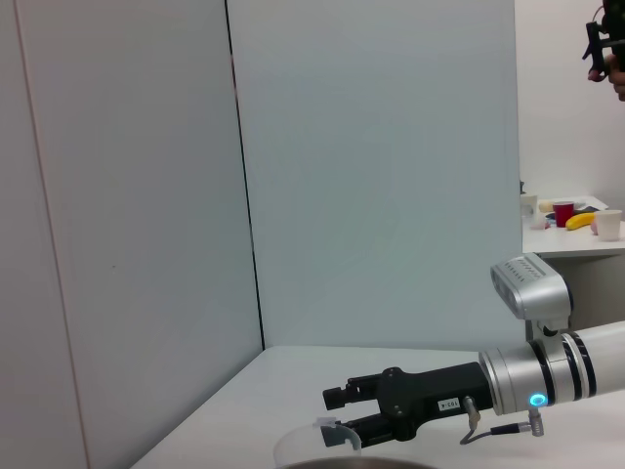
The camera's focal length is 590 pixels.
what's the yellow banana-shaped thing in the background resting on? the white table at the back right
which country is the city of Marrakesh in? Morocco
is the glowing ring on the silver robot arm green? No, the glowing ring is blue.
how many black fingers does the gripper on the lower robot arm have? two
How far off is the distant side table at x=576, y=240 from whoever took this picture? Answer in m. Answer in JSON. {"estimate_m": 1.781}
